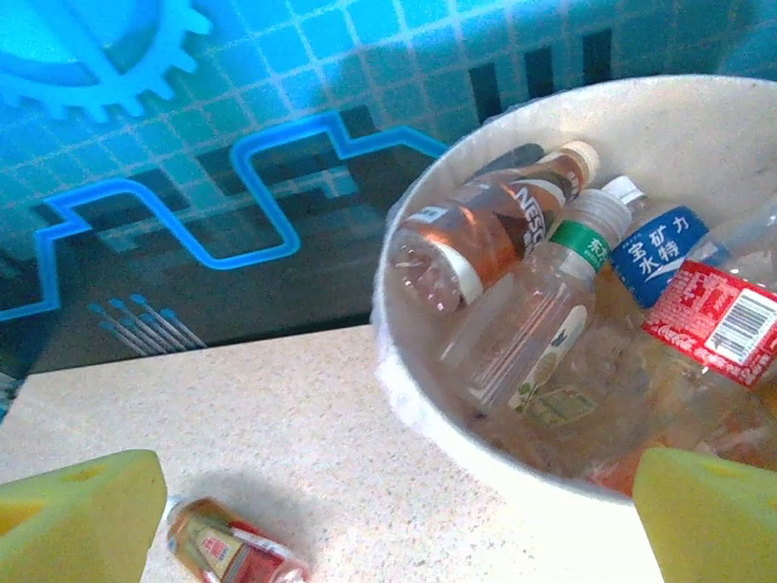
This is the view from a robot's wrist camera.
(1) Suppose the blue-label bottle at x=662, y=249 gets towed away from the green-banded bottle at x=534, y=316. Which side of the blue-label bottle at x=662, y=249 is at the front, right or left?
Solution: Right.
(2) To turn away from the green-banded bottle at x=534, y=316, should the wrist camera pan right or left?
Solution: Left.
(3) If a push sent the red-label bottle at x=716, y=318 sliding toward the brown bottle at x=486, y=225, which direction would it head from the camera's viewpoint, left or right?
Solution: Left.
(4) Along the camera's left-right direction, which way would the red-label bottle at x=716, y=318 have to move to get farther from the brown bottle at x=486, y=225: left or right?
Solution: Right.
